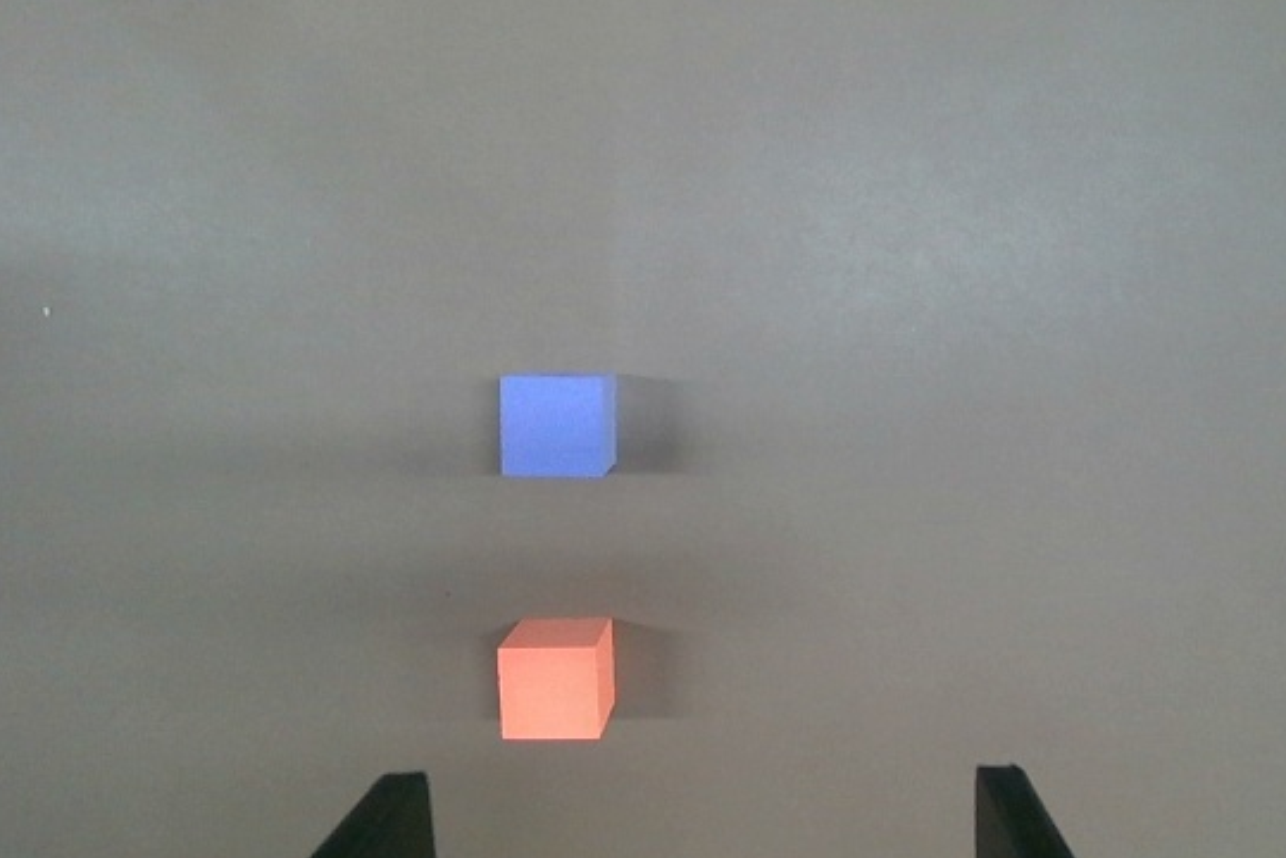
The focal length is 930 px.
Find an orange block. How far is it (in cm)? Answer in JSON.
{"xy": [556, 658], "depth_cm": 57.2}
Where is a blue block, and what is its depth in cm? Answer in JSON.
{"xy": [556, 415], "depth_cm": 54.8}
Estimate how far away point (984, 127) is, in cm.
58.4
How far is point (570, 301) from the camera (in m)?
0.599
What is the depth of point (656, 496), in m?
0.619
